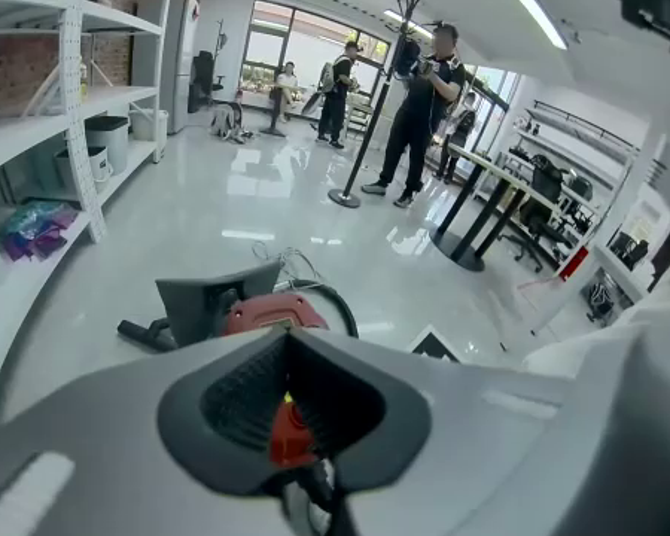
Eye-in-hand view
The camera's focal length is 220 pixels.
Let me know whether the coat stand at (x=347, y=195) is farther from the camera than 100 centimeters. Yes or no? yes
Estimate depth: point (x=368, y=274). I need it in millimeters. 1212
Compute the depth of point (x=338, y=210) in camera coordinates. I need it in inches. 64.4
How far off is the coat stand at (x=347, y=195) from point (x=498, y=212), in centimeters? 342.8
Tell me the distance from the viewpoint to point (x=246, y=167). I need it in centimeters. 169.1
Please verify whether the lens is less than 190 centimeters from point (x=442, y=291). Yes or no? yes
